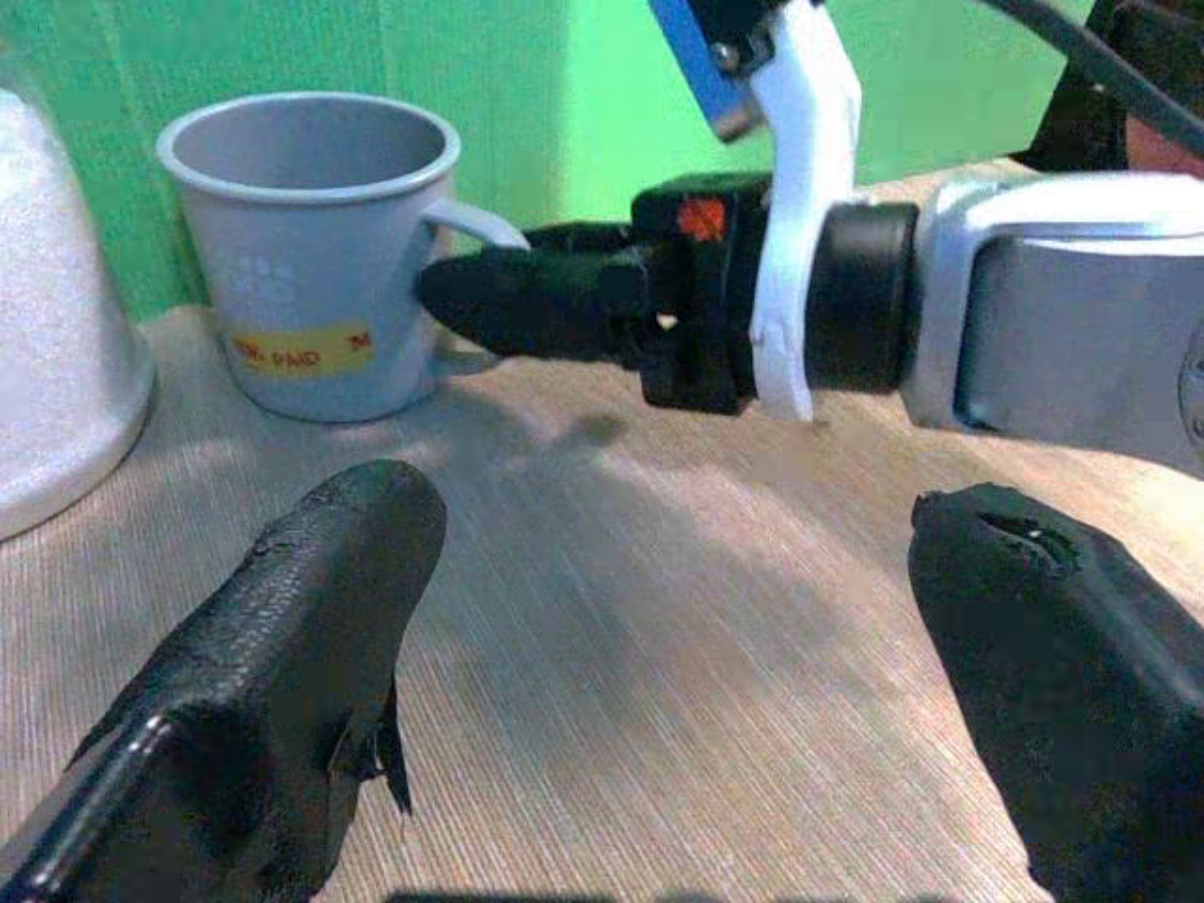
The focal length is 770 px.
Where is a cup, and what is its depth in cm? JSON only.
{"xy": [322, 245], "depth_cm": 20.2}
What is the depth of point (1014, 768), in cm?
7.8
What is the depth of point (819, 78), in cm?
16.5
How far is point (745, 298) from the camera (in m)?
0.184
